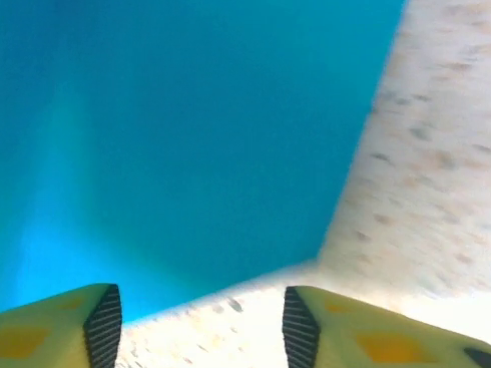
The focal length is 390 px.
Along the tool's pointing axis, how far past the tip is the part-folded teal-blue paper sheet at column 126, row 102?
approximately 3.8 centimetres
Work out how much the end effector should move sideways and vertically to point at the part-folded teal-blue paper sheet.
left 2.2 centimetres; up 3.7 centimetres
